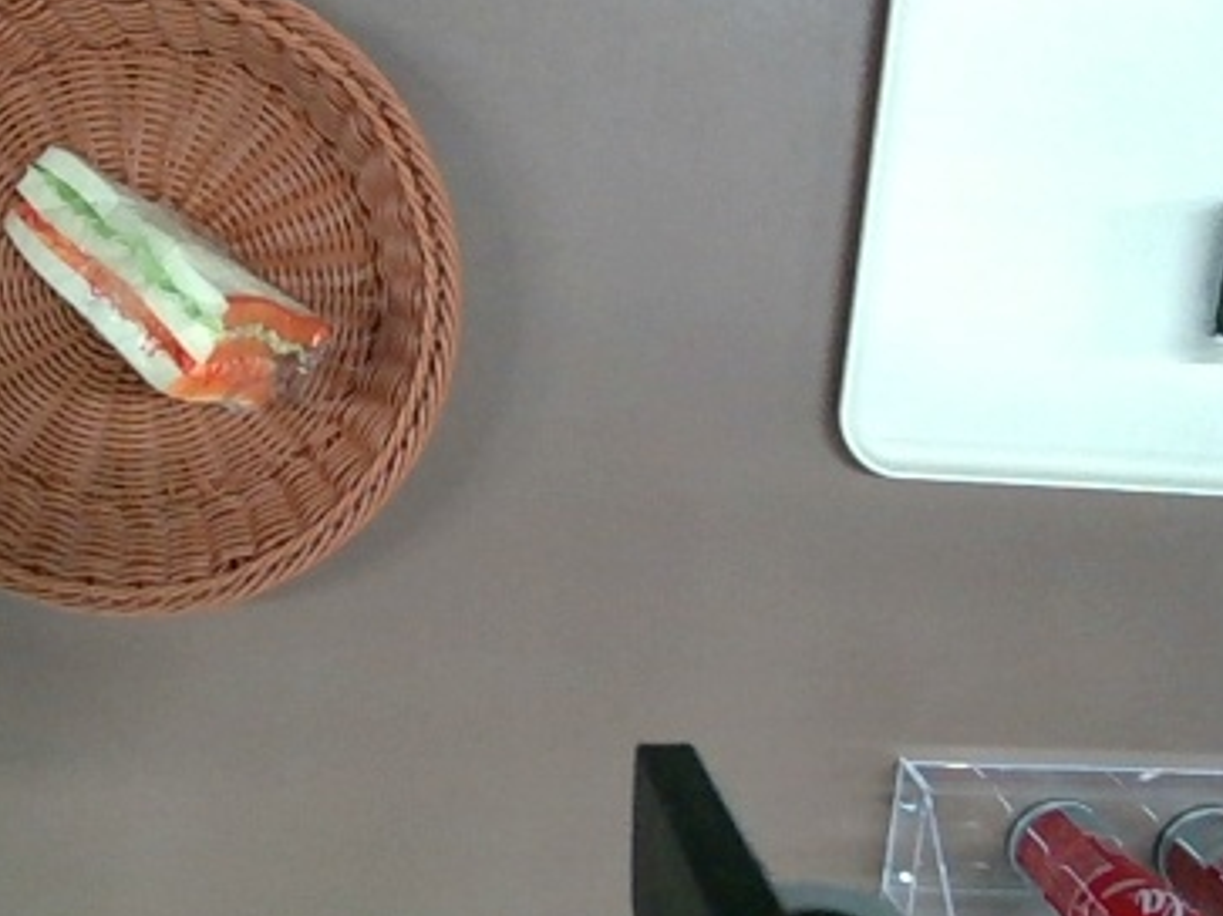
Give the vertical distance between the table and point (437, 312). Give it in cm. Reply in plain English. It's 5.1 cm up.
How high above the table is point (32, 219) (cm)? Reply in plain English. Its height is 2.7 cm.
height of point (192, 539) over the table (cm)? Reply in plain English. It's 3.2 cm up.
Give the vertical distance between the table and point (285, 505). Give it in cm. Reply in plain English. Its height is 3.2 cm.
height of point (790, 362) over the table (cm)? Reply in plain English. It's 0.0 cm up.
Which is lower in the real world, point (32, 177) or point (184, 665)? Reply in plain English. It's point (184, 665).
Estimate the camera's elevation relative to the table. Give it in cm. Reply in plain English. It's 62.4 cm up.
